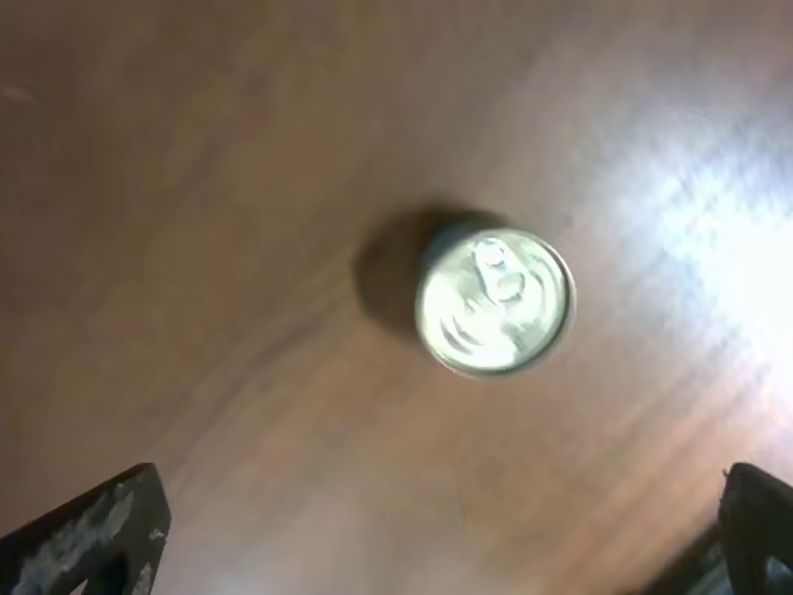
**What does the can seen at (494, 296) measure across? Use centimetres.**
The can seen at (494, 296) is roughly 7.7 cm across.

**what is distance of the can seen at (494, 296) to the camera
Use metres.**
The depth of the can seen at (494, 296) is 0.254 m.

